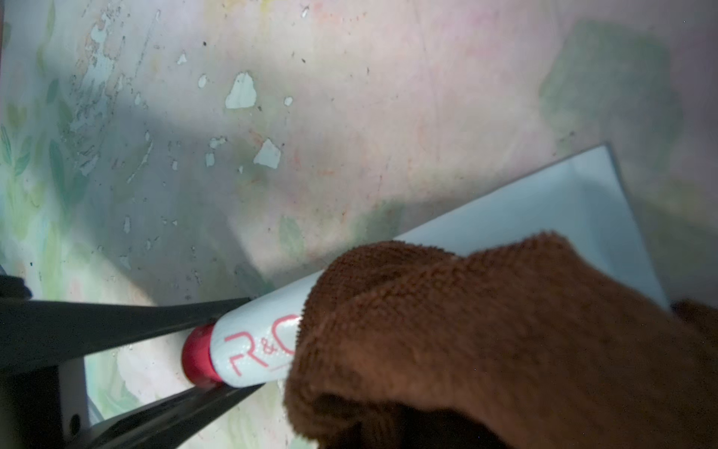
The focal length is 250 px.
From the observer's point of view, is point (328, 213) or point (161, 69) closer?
point (328, 213)

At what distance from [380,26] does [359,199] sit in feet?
0.215

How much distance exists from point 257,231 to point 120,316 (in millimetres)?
57

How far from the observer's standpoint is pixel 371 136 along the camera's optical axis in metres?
0.103

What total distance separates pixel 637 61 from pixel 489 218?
0.056 meters

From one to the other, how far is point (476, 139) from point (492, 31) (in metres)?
0.034

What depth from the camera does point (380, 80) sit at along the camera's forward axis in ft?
0.334

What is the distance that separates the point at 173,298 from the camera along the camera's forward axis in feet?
0.506

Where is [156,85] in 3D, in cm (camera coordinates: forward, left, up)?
(15.6, 12.6, 8.4)

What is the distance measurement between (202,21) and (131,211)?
0.398 feet

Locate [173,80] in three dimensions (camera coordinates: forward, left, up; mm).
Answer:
(150, 111, 83)

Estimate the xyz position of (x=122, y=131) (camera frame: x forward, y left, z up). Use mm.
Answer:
(174, 164, 64)

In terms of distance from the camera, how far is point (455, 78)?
91 millimetres

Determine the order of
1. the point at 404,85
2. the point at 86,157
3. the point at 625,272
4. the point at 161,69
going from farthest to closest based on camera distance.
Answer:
1. the point at 86,157
2. the point at 161,69
3. the point at 404,85
4. the point at 625,272

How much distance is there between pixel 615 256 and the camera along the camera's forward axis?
7.2 cm

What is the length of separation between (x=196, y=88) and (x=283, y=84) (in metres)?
0.062

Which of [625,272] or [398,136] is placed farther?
[398,136]

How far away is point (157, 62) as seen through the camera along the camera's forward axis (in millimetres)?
156

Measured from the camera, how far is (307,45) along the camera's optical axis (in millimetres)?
114

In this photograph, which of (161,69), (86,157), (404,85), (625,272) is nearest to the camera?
(625,272)

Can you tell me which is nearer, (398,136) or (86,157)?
(398,136)

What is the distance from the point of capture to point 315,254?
113 millimetres

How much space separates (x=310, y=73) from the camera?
0.372 feet
